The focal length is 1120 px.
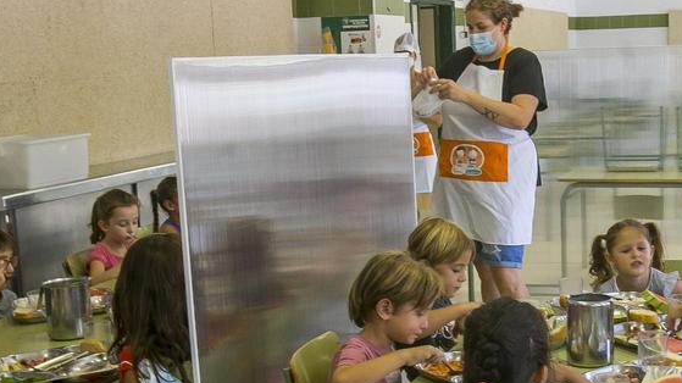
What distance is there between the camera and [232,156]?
2.67 meters

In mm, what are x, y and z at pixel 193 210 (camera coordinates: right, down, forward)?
(-326, 43, 2497)

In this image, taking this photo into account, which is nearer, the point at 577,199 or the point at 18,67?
the point at 18,67

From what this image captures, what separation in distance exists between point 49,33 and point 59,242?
1.15 metres

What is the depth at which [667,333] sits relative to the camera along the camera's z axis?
2.81m

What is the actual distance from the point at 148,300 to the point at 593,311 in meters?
1.05

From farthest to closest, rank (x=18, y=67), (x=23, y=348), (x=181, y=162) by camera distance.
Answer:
(x=18, y=67) > (x=23, y=348) > (x=181, y=162)

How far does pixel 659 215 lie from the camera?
640cm

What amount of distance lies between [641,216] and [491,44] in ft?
9.22

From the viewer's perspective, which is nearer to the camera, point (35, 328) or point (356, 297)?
point (356, 297)

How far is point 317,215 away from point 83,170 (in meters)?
2.21

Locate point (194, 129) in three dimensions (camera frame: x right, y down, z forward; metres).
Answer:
(-0.32, -0.13, 2.49)

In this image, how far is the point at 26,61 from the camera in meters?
5.27

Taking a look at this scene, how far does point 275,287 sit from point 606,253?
3.92 feet

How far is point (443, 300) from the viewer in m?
3.46

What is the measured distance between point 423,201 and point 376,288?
4506 millimetres

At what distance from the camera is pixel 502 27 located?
402cm

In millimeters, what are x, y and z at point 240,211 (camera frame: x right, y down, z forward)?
(-241, 50, 2715)

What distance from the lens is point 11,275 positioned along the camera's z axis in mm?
4057

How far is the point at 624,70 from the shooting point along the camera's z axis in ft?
21.4

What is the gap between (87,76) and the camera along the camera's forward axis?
575 centimetres

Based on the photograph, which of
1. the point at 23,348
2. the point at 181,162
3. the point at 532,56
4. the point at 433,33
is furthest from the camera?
the point at 433,33

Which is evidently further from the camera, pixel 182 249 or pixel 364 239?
pixel 364 239
